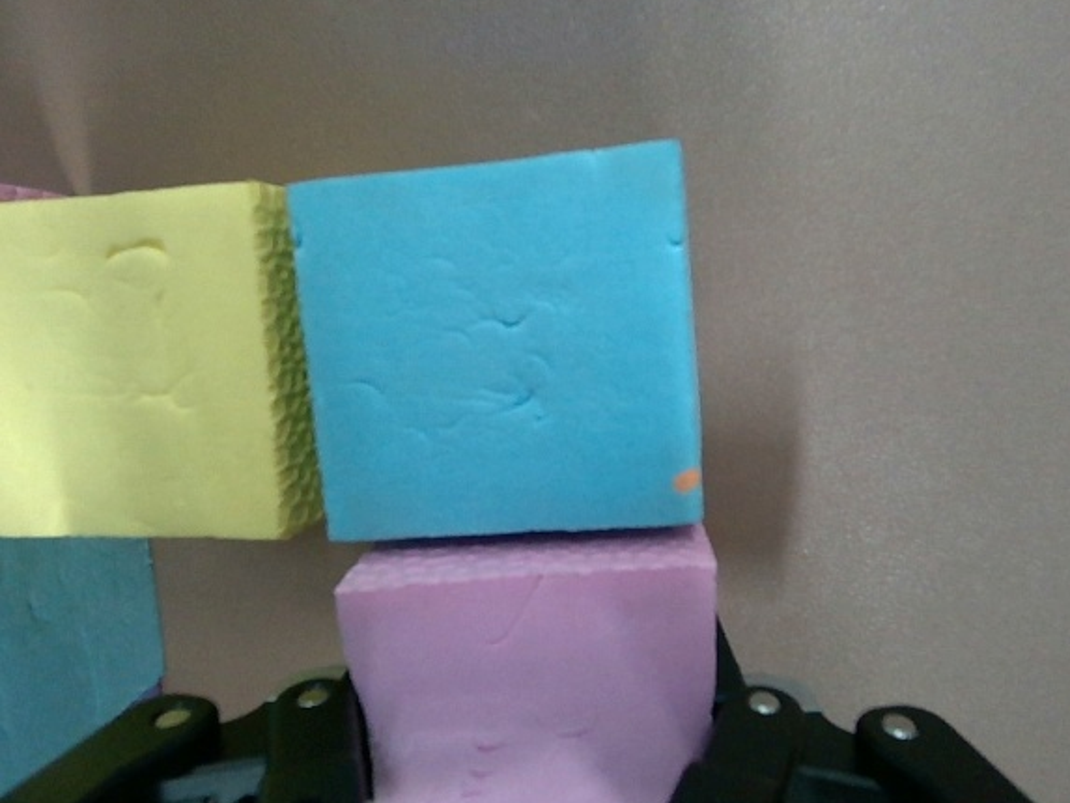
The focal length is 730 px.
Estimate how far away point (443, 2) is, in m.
0.162
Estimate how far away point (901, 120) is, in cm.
15.4
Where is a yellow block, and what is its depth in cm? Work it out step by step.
Position in the image: (140, 366)
Edge pixels: (161, 191), (161, 536)
Span in the image = 536 - 191 = 345 px
True span ≈ 5.7 cm
Distance = focal length · true span / span in the image = 730 · 5.7 / 345 = 12.1 cm
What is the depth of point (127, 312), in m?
0.118
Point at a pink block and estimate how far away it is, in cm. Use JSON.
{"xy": [527, 675], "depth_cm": 11.6}
